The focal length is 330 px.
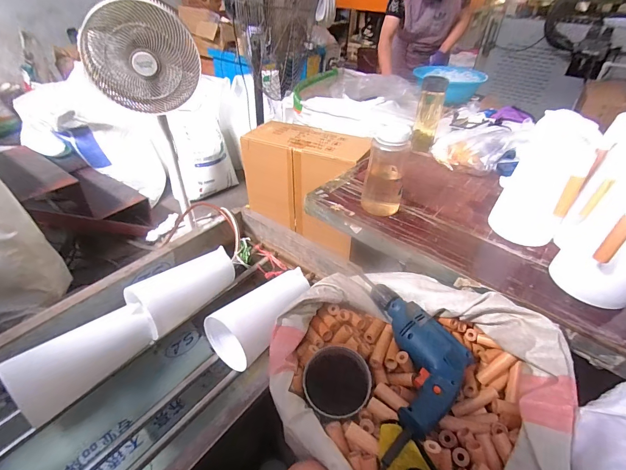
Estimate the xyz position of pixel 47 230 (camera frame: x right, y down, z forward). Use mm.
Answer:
(-1135, -19, 1420)

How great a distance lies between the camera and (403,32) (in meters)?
1.827

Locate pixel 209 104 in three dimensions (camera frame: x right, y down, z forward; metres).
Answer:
(-0.559, -0.706, 1.800)

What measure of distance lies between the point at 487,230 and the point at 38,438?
1.014m

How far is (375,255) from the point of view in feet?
3.634

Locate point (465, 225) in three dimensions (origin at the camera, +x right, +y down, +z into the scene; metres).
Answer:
(0.348, -0.022, 0.759)

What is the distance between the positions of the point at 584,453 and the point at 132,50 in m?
1.376

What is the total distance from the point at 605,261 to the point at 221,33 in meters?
2.518

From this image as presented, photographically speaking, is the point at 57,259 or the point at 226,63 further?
the point at 226,63

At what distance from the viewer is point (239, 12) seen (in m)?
1.220

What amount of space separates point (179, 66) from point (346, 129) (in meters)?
0.616

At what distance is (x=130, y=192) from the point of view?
5.031 ft

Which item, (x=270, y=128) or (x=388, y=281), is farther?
(x=270, y=128)

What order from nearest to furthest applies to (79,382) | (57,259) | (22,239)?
(79,382) → (22,239) → (57,259)

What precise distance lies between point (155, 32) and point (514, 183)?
1.092 metres

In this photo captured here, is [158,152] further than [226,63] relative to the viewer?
No

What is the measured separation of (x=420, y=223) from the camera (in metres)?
0.750

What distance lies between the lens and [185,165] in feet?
5.296

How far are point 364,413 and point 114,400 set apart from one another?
0.594 metres

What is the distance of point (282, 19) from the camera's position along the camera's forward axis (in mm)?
1214

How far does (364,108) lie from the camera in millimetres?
1291

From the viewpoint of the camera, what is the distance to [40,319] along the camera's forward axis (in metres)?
0.650

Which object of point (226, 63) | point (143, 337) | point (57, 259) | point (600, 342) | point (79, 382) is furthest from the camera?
point (226, 63)
